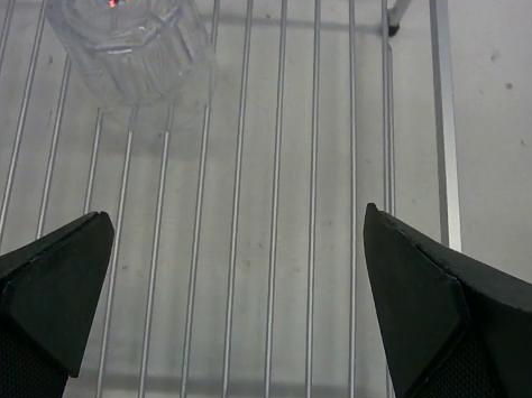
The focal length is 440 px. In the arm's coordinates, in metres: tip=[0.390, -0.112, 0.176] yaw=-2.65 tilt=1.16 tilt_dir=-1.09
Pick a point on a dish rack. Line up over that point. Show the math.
Dish rack: at (236, 271)
Going straight down, the gripper lands at: (236, 282)
Error right in the image ≈ 0.000 m
Error up in the image ≈ 0.007 m
Image right, in the arm's axes = (cos(yaw), sin(yaw)) = (cos(-2.65), sin(-2.65)) = (-0.882, -0.472)
Image up, in the arm's axes = (-sin(yaw), cos(yaw)) = (0.472, -0.882)
Move = error right · image right + error up · image up = 0.000 · (-0.882, -0.472) + 0.007 · (0.472, -0.882) = (0.003, -0.006) m
Target = tip + move = (0.390, -0.112) + (0.003, -0.006) = (0.393, -0.118) m
Distance to move = √(0.003² + (-0.006)²) = 0.007 m
Lined up before the move (within 0.02 m)? 0.007 < 0.02, so yes
